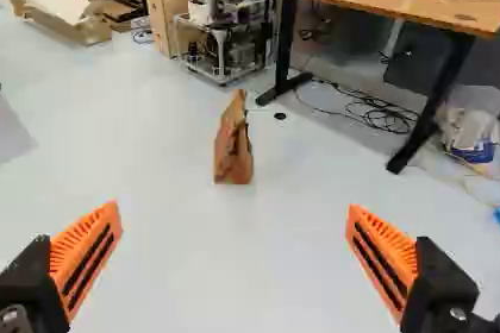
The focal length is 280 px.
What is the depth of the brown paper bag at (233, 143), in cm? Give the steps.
Real size: about 43.0 cm
Opposite edges: (233, 95), (233, 183)
Apparent size = 183 - 95 = 88 px
Depth = focal length * real size / apparent size = 280 * 43.0 / 88 = 136.8 cm
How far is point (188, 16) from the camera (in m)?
1.971
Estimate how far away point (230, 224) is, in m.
1.162
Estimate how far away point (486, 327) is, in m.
0.103
